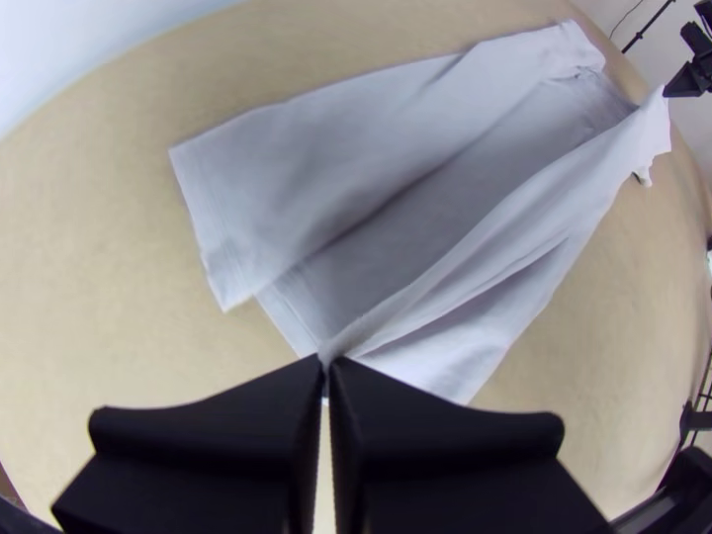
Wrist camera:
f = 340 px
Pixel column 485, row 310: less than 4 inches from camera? no
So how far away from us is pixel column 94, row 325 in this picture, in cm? roughly 17 centimetres
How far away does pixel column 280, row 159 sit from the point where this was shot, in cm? roughly 23 centimetres
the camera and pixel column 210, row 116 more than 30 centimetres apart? no
